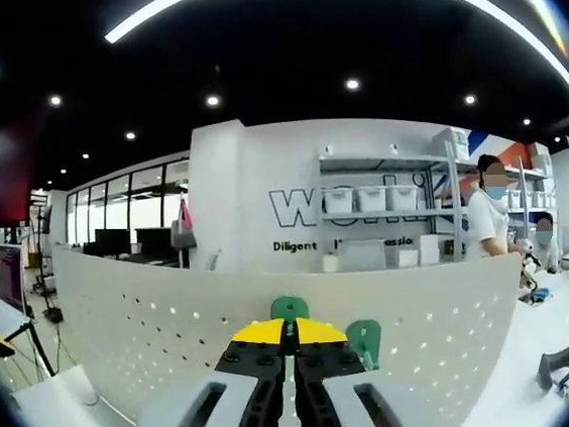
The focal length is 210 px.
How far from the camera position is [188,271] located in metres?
0.152

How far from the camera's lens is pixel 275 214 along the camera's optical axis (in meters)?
2.639

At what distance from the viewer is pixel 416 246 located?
200.2 centimetres

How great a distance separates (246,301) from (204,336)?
0.056 metres

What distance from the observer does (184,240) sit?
239.5cm

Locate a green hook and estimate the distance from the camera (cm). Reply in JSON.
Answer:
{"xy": [289, 307], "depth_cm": 12.9}

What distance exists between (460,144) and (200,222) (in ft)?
10.975

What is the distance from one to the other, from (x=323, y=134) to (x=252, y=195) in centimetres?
121.1

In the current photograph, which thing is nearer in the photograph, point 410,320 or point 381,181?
point 410,320

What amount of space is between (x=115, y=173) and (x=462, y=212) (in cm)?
633.9

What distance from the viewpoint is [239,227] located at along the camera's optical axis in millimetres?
2553

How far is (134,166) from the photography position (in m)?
3.786

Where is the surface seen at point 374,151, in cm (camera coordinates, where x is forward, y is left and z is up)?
(250.4, -115.9, 80.4)

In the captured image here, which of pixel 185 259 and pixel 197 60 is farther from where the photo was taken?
pixel 185 259

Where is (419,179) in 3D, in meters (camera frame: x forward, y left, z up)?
(2.369, -1.755, 0.464)

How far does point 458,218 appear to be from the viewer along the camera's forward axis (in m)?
1.651

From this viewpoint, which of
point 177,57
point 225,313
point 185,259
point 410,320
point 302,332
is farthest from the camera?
point 185,259

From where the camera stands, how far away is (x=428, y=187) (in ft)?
7.580
